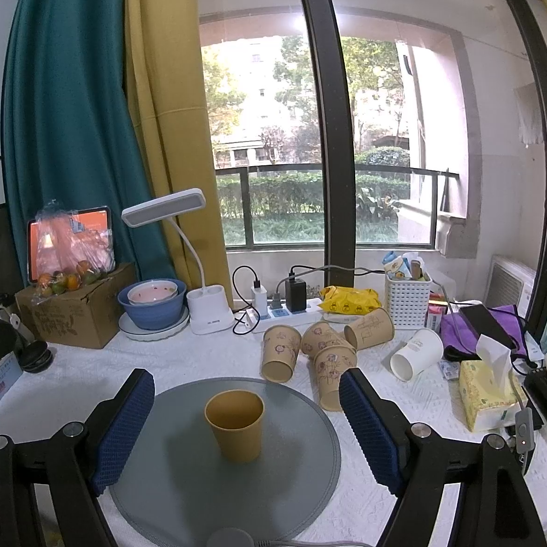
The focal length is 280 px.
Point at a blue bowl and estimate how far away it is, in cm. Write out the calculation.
Position in the image: (153, 310)
Opposite edges: (123, 307), (183, 303)
Size in pixels = √((183 − 123)² + (307 − 303)²) = 60 px
Real size ≈ 13.4 cm
Distance from the camera = focal length × real size ÷ size in pixels = 280 × 13.4 ÷ 60 = 62.5 cm
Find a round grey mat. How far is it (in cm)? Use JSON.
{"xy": [176, 492], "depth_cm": 25.6}
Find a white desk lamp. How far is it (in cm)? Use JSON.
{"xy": [212, 314], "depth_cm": 62.7}
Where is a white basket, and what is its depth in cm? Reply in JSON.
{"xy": [409, 299], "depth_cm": 51.8}
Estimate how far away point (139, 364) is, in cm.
51.3
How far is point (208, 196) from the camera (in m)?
0.61
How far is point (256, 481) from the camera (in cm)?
27.7
